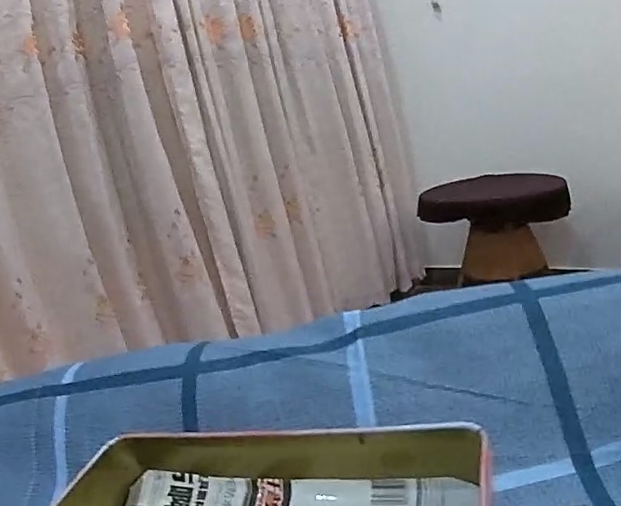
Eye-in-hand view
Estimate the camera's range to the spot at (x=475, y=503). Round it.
8 in or so.
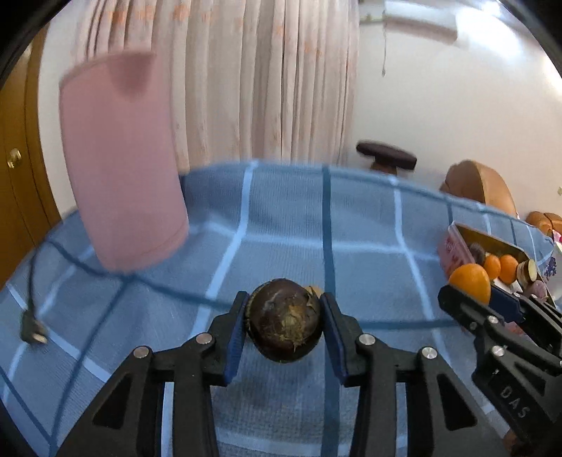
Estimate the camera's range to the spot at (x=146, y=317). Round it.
6 in or so.
